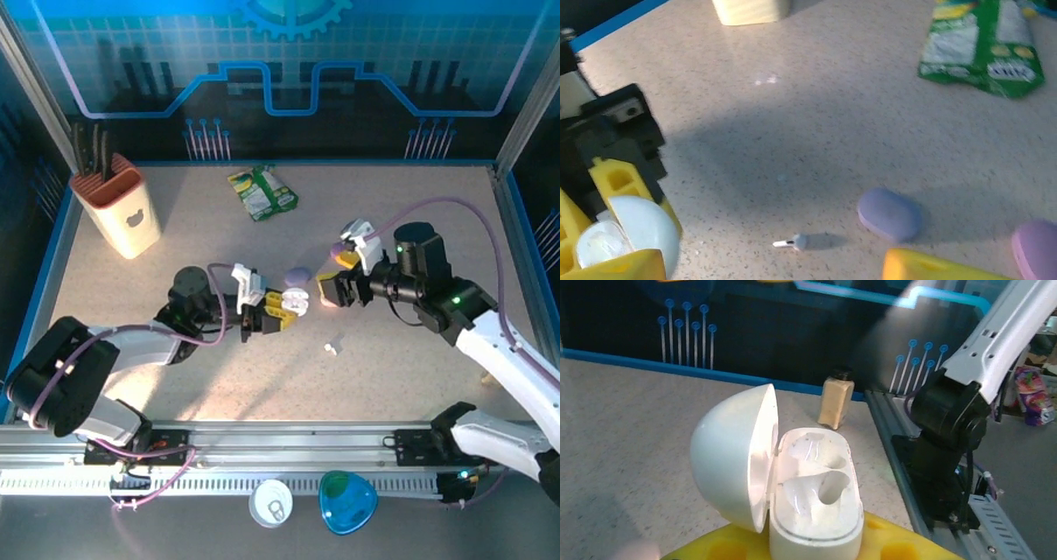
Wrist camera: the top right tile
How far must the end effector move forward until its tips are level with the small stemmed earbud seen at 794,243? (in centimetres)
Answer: Still 19 cm.
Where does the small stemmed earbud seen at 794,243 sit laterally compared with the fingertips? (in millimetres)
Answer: Roughly 23 mm to the right.
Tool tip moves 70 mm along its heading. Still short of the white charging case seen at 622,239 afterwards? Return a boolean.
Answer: False
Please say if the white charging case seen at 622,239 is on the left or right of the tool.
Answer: Left, I think.
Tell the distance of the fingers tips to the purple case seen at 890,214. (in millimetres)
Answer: Distance is 261 mm.
